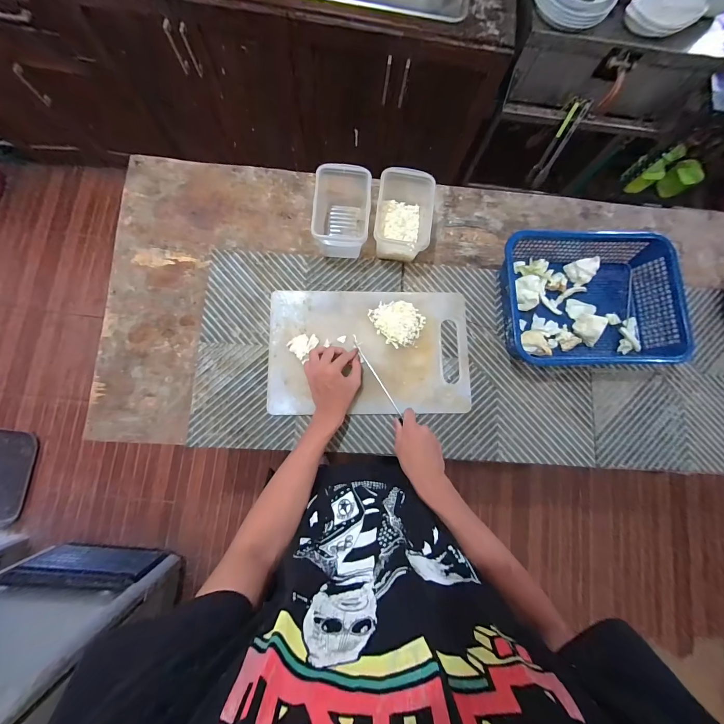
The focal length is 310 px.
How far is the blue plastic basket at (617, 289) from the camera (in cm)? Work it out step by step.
Endpoints: (500, 298), (685, 298)
True size ≈ 37.0 cm
Size in pixels = 685 - 500 = 185 px
Depth = focal length · true size / size in pixels = 310 · 37.0 / 185 = 62.0 cm
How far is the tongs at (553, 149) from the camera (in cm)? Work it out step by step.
Endpoints: (585, 99), (529, 189)
True size ≈ 37.0 cm
Size in pixels = √((585 - 529)² + (189 - 99)²) = 106 px
Depth = focal length · true size / size in pixels = 310 · 37.0 / 106 = 108.2 cm
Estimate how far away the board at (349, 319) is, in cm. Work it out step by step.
Endpoints: (268, 354), (468, 352)
True size ≈ 39.9 cm
Size in pixels = √((468 - 268)² + (354 - 352)²) = 200 px
Depth = focal length · true size / size in pixels = 310 · 39.9 / 200 = 61.8 cm
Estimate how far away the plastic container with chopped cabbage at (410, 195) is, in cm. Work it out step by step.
Endpoints: (409, 168), (399, 261)
True size ≈ 18.8 cm
Size in pixels = √((409 - 399)² + (261 - 168)²) = 94 px
Depth = focal length · true size / size in pixels = 310 · 18.8 / 94 = 62.0 cm
